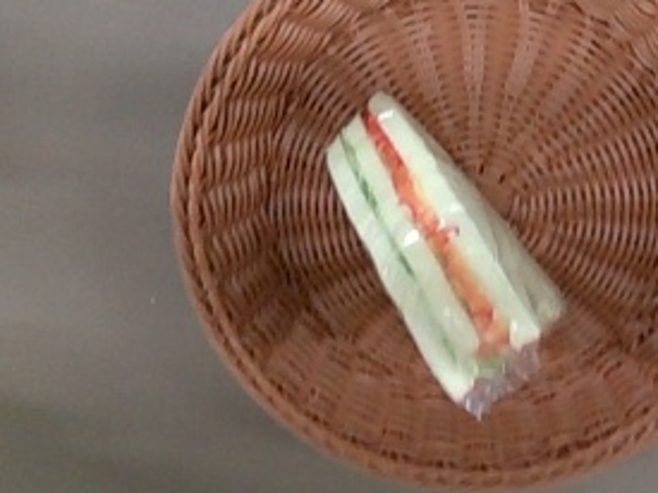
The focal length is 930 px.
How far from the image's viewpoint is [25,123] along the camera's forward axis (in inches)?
20.27

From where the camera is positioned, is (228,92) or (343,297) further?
(343,297)

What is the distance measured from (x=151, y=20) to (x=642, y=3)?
245 mm

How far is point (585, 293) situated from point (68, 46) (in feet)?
0.98

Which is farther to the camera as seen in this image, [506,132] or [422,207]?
[506,132]

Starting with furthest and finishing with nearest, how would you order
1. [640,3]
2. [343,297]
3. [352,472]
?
[352,472], [343,297], [640,3]

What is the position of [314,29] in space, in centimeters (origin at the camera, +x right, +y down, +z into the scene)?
(-0.6, -10.4, 44.7)

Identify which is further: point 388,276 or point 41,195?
point 41,195

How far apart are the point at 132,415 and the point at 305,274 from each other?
0.14m

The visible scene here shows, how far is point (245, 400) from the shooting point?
1.806 ft

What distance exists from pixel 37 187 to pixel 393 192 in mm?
211

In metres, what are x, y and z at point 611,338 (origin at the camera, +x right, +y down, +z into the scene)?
(0.152, 0.050, 0.487)

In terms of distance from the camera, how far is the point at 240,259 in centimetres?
48.4

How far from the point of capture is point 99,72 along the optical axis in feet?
1.64

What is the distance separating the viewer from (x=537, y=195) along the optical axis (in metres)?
0.47

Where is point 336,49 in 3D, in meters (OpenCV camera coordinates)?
(0.004, -0.098, 0.462)

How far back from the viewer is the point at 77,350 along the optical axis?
555 mm

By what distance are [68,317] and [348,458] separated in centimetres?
18.1

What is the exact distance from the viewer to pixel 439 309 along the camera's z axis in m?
0.39

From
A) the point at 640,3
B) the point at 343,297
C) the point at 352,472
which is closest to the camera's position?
the point at 640,3

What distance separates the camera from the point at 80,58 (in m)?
0.50

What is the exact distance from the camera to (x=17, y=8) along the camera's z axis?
496mm

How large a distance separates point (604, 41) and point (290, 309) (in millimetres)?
215
